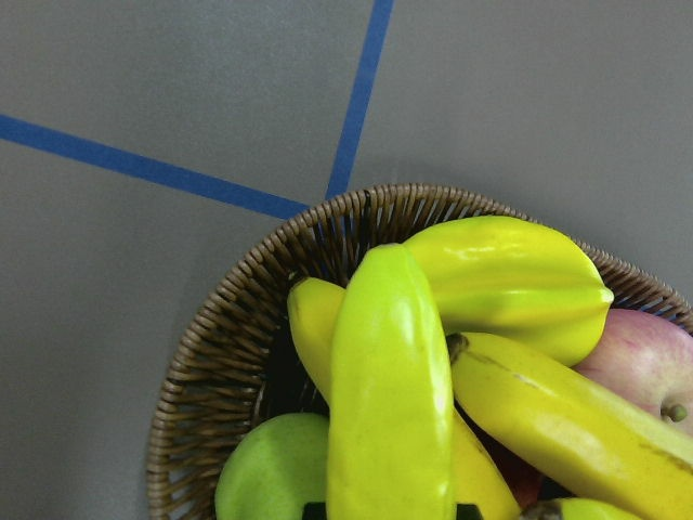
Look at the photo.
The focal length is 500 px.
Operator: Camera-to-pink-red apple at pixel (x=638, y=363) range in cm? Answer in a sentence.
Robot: I'd estimate 21.2 centimetres.
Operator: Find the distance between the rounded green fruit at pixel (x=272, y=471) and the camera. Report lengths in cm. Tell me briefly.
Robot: 18.1 centimetres from the camera.
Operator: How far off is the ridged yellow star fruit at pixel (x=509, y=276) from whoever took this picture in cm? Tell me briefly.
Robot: Close to 19.9 centimetres.
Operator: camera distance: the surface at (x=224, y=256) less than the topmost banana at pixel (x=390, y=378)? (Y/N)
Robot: N
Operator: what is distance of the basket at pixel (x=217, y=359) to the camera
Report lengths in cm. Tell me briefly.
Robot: 20.8 centimetres, roughly.
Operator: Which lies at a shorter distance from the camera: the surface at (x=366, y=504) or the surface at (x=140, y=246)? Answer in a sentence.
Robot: The nearer one is the surface at (x=366, y=504).
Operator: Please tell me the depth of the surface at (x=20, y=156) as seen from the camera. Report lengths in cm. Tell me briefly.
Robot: Approximately 21.2 centimetres.
